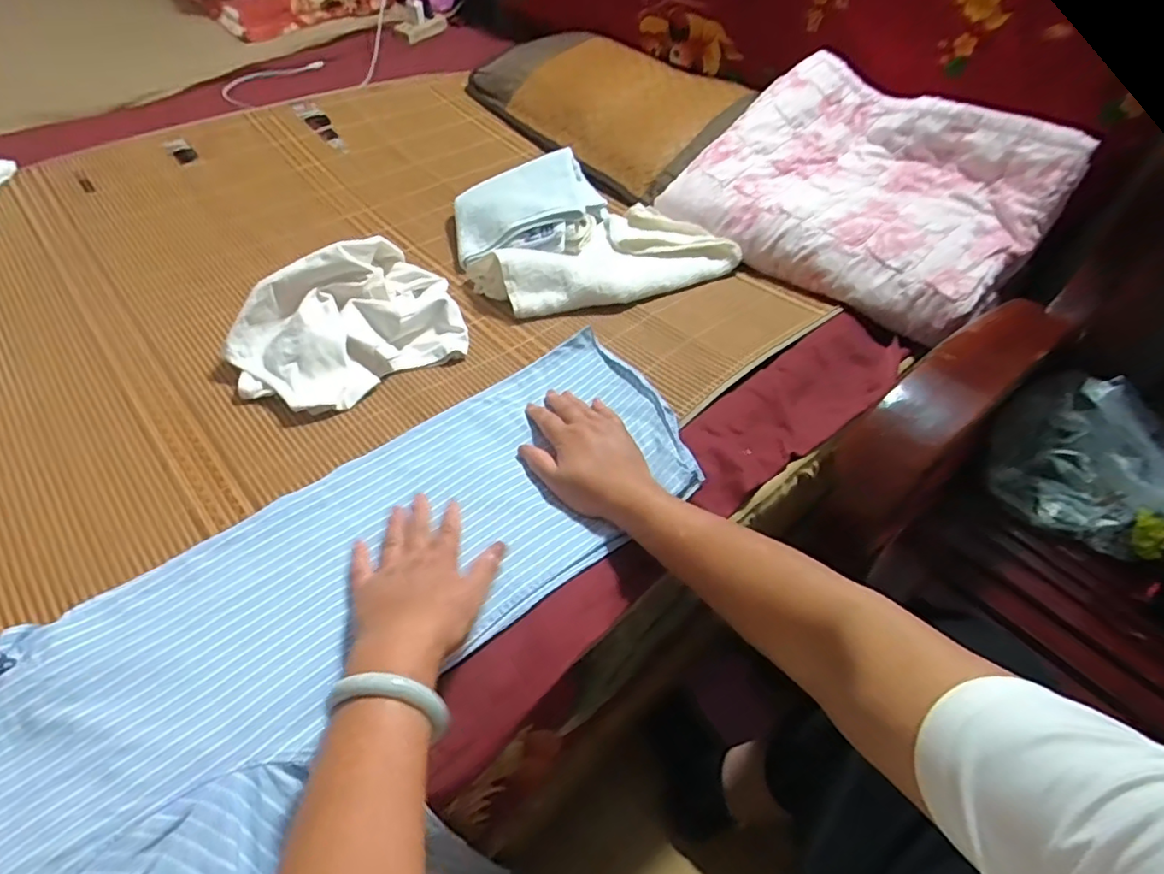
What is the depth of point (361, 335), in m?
0.625
